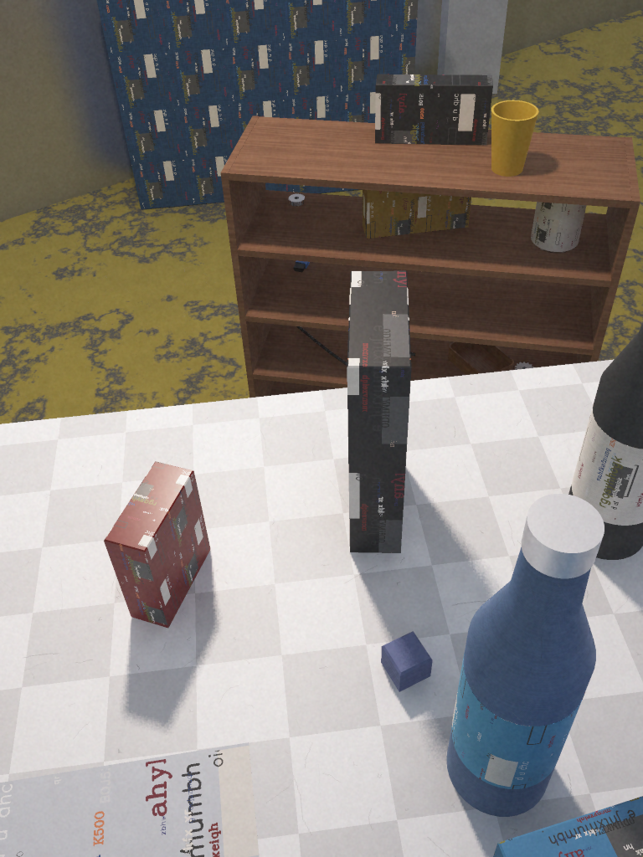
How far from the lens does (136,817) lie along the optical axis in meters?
0.480

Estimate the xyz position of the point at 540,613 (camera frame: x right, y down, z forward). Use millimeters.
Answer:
(92, 78, 351)

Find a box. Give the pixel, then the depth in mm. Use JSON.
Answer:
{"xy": [159, 543], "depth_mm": 522}

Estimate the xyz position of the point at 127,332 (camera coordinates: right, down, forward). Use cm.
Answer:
(-48.5, -24.0, 208.0)

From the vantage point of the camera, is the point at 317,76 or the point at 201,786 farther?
the point at 317,76

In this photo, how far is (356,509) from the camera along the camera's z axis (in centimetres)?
57.0

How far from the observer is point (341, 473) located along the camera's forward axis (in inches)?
26.02

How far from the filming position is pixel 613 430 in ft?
1.694

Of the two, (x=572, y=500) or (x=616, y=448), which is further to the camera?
(x=616, y=448)

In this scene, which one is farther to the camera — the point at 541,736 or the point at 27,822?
the point at 27,822

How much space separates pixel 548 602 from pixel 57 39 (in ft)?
7.780

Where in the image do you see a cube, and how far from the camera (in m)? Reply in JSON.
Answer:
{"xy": [406, 661], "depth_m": 0.518}

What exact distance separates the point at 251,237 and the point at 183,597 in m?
0.897

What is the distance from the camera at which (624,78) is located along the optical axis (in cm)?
303.2

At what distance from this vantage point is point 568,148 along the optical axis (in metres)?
1.265

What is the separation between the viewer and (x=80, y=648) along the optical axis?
1.832ft

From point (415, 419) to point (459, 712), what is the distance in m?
0.307

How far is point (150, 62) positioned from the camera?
2.192 metres

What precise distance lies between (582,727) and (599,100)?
112.88 inches
